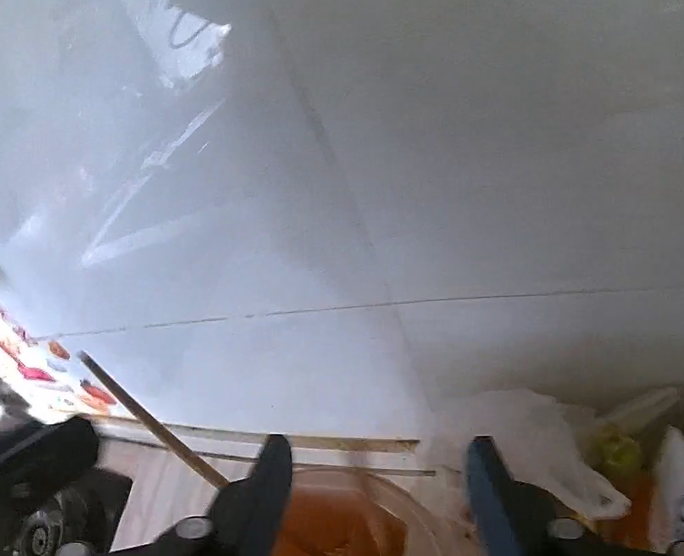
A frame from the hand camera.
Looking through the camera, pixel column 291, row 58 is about 0.16 m away.
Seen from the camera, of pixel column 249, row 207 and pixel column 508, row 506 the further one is pixel column 249, row 207.
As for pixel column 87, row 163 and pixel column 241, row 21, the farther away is pixel column 87, row 163.
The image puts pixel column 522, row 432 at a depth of 0.21 m.
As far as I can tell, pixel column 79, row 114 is 0.20 m from the camera.
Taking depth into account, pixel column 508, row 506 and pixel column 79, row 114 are 0.27 m apart.
